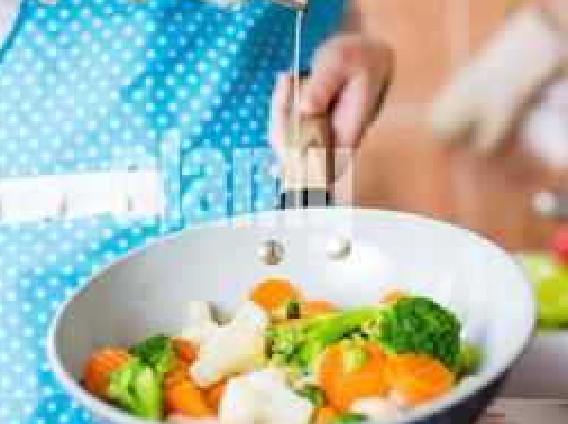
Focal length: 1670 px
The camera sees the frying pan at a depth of 102.3 cm.
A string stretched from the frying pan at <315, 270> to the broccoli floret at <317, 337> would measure 7.7 cm.
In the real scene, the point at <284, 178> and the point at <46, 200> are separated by 16.2 cm, point to point.
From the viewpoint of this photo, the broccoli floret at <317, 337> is 95.5 cm away.
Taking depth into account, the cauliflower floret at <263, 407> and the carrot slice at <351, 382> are 5.4 cm apart.
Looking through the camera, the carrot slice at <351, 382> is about 90.1 cm away.
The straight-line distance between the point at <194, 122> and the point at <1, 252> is 15.7 cm.
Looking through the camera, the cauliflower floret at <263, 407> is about 87.8 cm away.
